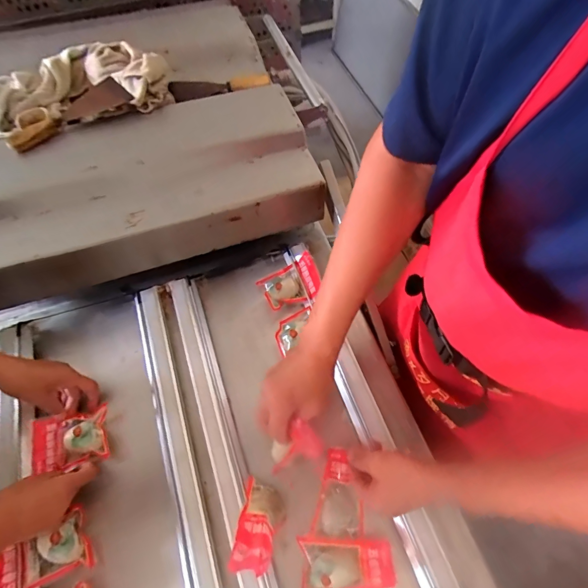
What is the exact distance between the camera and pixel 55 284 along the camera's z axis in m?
0.611

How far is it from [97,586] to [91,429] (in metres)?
0.203

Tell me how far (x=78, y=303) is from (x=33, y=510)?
349 mm

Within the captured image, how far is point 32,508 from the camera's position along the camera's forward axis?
0.432 m

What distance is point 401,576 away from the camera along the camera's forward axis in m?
0.482

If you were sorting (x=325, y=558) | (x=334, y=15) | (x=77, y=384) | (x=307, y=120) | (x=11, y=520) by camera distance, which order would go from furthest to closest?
1. (x=334, y=15)
2. (x=307, y=120)
3. (x=77, y=384)
4. (x=325, y=558)
5. (x=11, y=520)

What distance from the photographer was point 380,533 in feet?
1.673

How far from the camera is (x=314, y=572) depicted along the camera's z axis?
0.453m

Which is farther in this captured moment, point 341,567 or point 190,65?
point 190,65

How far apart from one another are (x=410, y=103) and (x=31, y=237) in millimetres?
576

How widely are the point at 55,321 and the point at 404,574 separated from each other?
0.699m

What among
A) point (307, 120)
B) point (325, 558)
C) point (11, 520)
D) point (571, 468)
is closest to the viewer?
point (571, 468)

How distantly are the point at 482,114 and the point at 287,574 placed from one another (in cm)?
58.2

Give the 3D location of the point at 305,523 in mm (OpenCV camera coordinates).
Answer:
(18, 337, 518)

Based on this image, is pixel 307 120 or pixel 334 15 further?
pixel 334 15

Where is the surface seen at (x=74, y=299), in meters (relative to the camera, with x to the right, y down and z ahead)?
(-0.406, 0.011, 0.692)

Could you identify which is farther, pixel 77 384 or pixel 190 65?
pixel 190 65

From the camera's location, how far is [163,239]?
0.616 m

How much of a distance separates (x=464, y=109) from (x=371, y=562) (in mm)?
520

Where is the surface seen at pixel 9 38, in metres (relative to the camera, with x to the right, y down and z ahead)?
(-0.566, -0.510, 0.770)

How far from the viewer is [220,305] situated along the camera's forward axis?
2.287 ft

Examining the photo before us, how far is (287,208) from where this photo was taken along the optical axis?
2.140 feet

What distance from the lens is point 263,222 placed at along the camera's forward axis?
2.166ft
